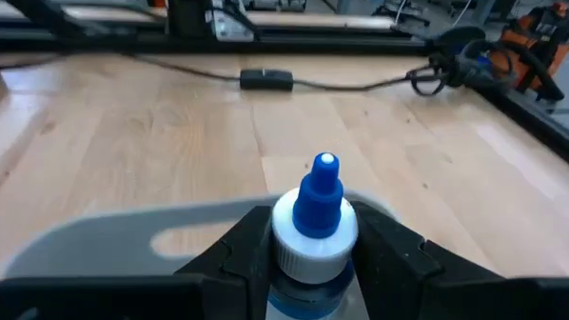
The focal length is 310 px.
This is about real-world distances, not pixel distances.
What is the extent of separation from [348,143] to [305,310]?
213 millimetres

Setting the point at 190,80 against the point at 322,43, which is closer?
the point at 190,80

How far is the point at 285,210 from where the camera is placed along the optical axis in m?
0.09

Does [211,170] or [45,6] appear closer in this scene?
[211,170]

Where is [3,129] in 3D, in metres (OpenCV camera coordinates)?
(-0.242, -0.027, 0.261)

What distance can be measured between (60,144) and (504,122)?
44.9 centimetres

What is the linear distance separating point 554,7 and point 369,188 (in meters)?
2.61

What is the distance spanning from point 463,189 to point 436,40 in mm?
285

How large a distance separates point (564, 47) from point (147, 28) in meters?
2.70

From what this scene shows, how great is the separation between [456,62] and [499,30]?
3344 mm

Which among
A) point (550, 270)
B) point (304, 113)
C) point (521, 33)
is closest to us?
point (550, 270)

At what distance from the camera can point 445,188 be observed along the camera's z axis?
26.0cm

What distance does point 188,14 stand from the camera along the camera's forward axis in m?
0.38

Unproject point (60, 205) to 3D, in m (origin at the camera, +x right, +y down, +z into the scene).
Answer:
(-0.154, 0.031, 0.209)

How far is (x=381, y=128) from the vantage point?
12.50 inches

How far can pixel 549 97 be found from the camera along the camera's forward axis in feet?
7.26

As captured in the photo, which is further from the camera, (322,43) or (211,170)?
(322,43)

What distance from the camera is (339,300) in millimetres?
101

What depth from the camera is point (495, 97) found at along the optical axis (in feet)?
1.24

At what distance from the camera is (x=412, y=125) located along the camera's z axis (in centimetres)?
32.8

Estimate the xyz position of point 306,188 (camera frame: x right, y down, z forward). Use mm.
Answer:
(6, 8, 86)

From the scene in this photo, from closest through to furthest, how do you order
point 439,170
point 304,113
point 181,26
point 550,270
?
point 550,270 → point 439,170 → point 304,113 → point 181,26

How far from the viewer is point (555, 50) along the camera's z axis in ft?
6.68
